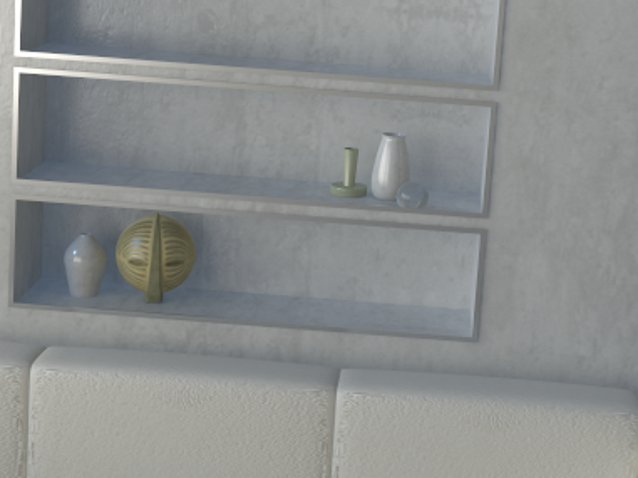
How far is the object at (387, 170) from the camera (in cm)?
299.8
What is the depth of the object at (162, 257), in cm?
302.5
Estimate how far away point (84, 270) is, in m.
3.015
